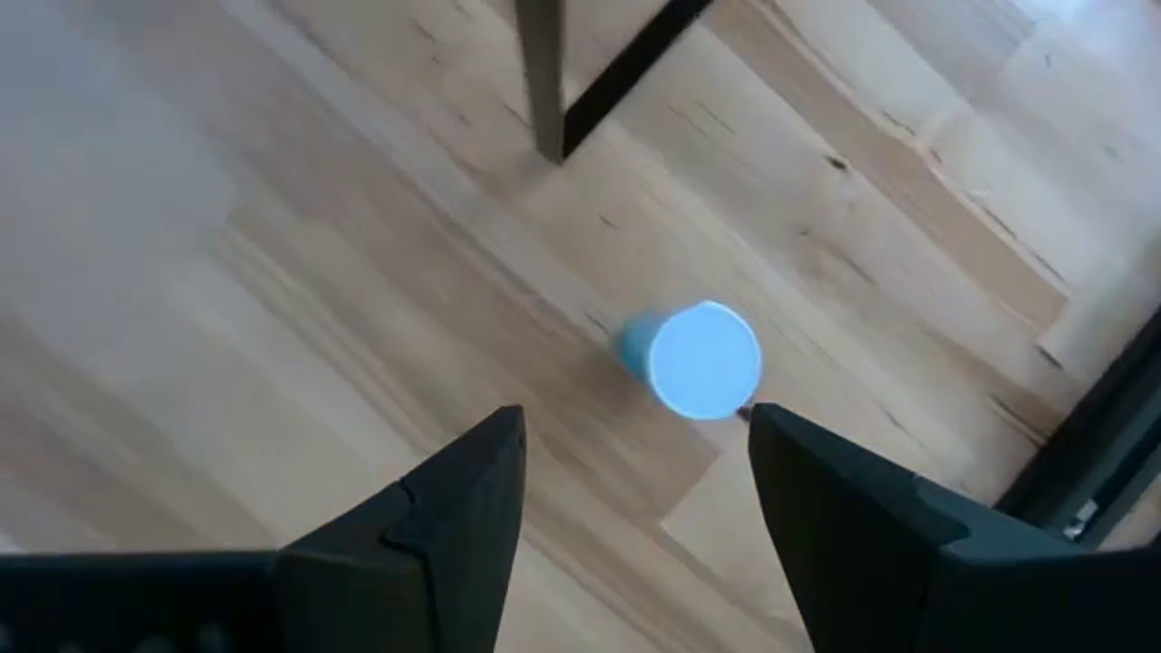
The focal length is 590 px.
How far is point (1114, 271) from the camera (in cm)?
21.0
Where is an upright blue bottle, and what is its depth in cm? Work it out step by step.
Pixel: (692, 358)
Edge pixels: (654, 396), (734, 312)
Span in the image = √((734 - 654)² + (396 - 312)²) = 116 px
Physical span ≈ 2.6 cm
Distance from the camera = focal length × physical span / span in the image = 590 × 2.6 / 116 = 13.2 cm
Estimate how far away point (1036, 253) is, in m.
0.207
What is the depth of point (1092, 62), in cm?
20.7
